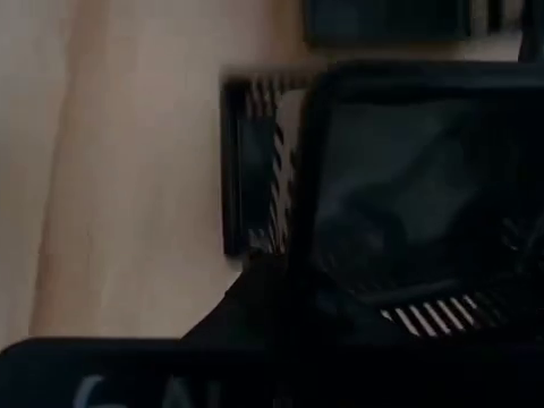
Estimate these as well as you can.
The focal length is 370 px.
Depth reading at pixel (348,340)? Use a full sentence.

From the viewpoint of this photo, pixel (348,340) is 2.4 inches away.

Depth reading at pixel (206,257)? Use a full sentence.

From the viewpoint of this photo, pixel (206,257) is 10.5 inches away.

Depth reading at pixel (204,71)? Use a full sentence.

From the viewpoint of this photo, pixel (204,71) is 10.4 inches away.

